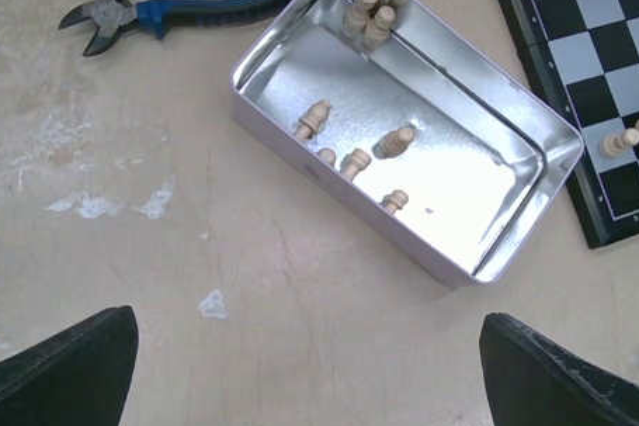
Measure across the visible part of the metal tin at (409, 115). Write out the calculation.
Real size ≈ 12.3 cm
Endpoints: (342, 202), (467, 43)
Apparent size = √((467 - 342)² + (202 - 43)²) = 202 px
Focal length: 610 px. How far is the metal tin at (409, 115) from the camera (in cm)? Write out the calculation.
Depth = focal length × real size / apparent size = 610 × 12.3 / 202 = 37.1 cm
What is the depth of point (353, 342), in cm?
37.4
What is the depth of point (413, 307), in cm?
38.4
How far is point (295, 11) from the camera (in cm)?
37.6
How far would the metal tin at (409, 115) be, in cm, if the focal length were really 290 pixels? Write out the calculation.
Depth = focal length × real size / apparent size = 290 × 12.3 / 202 = 17.7 cm
